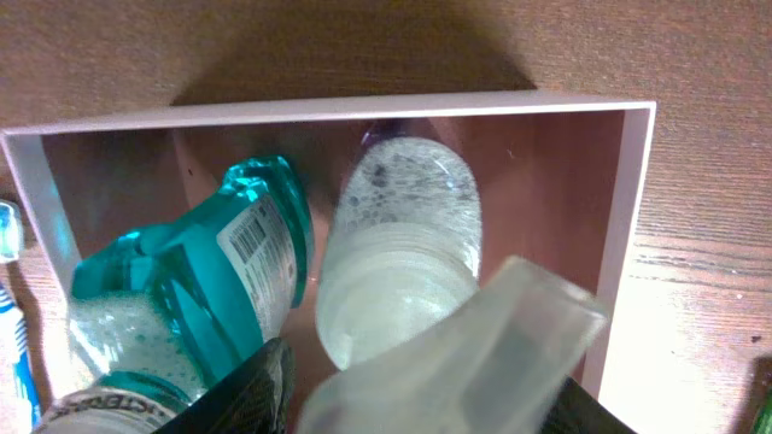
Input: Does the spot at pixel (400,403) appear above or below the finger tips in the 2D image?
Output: below
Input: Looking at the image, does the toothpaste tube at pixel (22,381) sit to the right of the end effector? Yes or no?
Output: no
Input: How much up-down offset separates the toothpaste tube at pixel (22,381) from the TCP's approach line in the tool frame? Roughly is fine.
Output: 134 mm down
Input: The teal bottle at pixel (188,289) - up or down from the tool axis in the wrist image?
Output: up
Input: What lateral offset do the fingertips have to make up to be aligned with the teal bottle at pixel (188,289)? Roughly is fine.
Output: 49 mm to the left
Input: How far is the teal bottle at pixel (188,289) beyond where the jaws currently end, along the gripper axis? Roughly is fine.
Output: 9 mm
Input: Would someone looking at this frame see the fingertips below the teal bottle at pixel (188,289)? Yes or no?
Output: yes
